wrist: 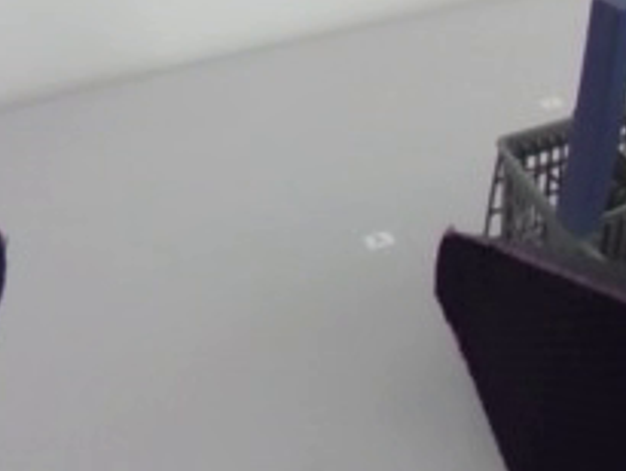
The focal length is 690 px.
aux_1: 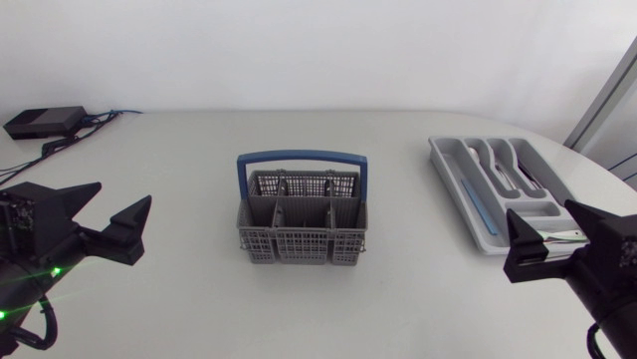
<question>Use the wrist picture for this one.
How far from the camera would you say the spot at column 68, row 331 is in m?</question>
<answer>0.411 m</answer>
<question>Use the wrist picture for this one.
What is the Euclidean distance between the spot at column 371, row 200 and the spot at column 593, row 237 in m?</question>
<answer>0.256 m</answer>
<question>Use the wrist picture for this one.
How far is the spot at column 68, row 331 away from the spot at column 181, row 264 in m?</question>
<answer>0.089 m</answer>
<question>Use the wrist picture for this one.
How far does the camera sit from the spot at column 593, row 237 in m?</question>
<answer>0.250 m</answer>
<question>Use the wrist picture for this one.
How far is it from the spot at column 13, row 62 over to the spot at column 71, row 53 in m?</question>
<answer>0.067 m</answer>
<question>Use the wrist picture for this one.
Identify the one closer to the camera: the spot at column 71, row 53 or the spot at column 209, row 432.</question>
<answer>The spot at column 209, row 432</answer>
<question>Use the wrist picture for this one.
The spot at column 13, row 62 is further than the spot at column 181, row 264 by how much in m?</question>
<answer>0.233 m</answer>
